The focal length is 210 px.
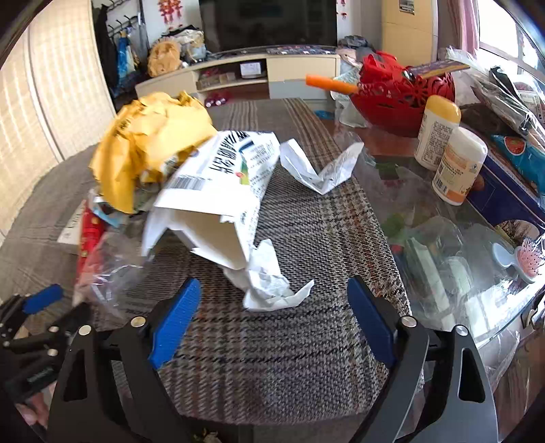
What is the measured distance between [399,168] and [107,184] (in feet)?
1.099

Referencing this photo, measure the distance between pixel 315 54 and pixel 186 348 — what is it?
1.517 m

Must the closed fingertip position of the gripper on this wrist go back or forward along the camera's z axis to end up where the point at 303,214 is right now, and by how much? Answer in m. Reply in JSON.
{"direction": "forward", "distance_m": 0.052}

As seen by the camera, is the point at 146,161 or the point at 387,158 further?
the point at 387,158

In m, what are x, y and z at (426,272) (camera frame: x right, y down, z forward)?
(0.183, 0.058, 0.194)

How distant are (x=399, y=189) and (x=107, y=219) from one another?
32.9 cm

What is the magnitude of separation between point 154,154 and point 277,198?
116 mm

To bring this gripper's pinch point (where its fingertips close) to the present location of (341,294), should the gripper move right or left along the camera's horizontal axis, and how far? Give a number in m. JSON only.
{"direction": "right", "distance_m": 0.046}

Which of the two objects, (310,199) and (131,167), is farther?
(310,199)

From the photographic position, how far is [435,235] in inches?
7.35

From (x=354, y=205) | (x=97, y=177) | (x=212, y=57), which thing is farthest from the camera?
(x=212, y=57)

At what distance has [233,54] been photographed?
1.258 meters

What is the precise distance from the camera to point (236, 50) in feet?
4.109

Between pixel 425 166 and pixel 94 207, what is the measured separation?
37.8 cm

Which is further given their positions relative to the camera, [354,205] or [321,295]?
[354,205]

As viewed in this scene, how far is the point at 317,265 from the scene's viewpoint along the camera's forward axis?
0.484ft

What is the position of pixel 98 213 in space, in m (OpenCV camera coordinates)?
(-0.146, -0.009, 0.132)

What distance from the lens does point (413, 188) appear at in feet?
0.743

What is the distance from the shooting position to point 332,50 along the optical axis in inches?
46.98

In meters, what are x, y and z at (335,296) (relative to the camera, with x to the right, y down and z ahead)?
(0.042, 0.049, 0.130)

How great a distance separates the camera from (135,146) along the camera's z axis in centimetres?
11.8

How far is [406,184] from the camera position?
9.28 inches

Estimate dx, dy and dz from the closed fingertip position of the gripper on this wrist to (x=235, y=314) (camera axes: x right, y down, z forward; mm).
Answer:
(-25, 23, -1)

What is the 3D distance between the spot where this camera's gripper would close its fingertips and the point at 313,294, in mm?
29

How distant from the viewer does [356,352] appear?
103mm

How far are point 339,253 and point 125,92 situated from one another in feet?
7.126

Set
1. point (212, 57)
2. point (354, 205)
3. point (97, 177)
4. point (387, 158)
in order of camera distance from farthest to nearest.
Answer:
point (212, 57) > point (387, 158) > point (354, 205) > point (97, 177)
